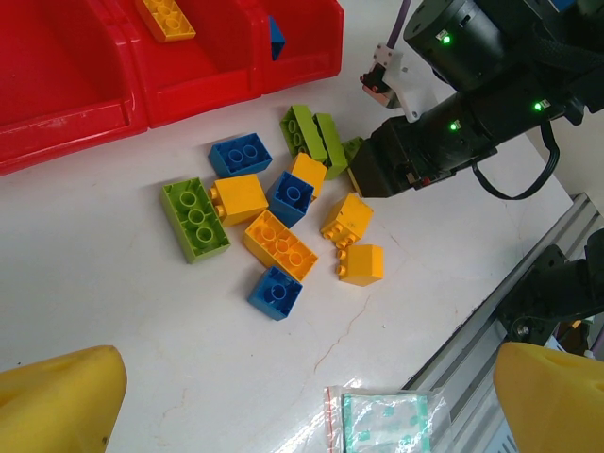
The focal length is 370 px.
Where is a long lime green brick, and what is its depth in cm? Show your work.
Position in the image: (185, 202)
Opposite edges: (176, 183), (211, 257)
Size in pixels = √((211 - 176)² + (257 - 183)²) = 82 px
Actual size ≈ 6.5 cm
Depth = focal length · actual size / size in pixels = 370 · 6.5 / 82 = 29.3 cm
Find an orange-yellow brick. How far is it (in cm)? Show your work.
Position in the image: (276, 245)
Opposite edges: (252, 224), (306, 275)
Size in pixels = √((306 - 252)² + (275 - 224)²) = 74 px
Actual size ≈ 6.4 cm
Depth = focal length · actual size / size in pixels = 370 · 6.4 / 74 = 32.0 cm
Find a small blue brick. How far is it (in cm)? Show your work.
Position in the image: (240, 156)
Opposite edges: (211, 165), (266, 150)
Size in pixels = √((266 - 211)² + (165 - 150)²) = 57 px
Actual size ≈ 5.2 cm
Depth = focal length · actual size / size in pixels = 370 · 5.2 / 57 = 33.8 cm
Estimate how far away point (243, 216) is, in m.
0.316
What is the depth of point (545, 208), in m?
0.602
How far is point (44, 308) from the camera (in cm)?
24.2
